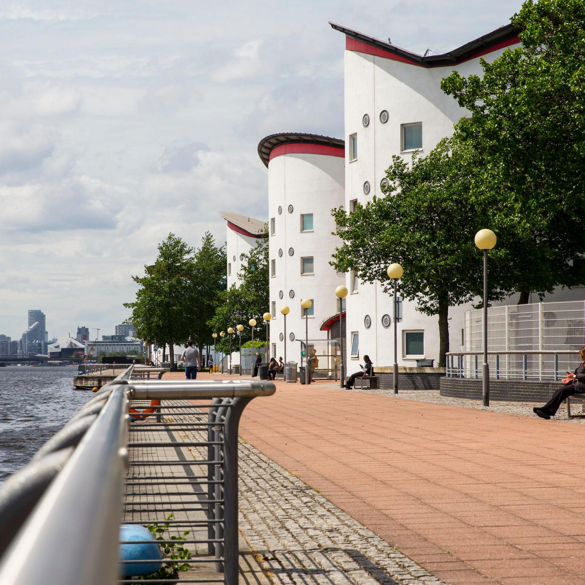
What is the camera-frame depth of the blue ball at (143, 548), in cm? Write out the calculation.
Edges: (139, 525), (139, 575)
True size across the line of sight ≈ 30.1 cm
Size in the image = 575 - 525 = 50 px
Focal length ≈ 900 px
Depth = focal length * true size / size in the image = 900 * 30.1 / 50 = 541.8 cm
